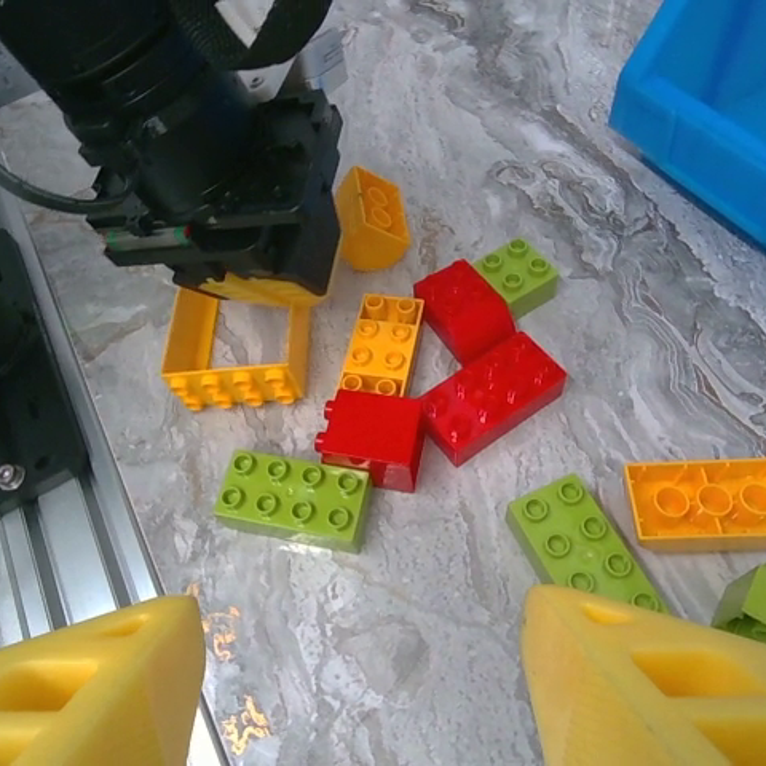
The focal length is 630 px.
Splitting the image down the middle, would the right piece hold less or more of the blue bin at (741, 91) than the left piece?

more

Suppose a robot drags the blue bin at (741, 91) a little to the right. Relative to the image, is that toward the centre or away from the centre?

away from the centre

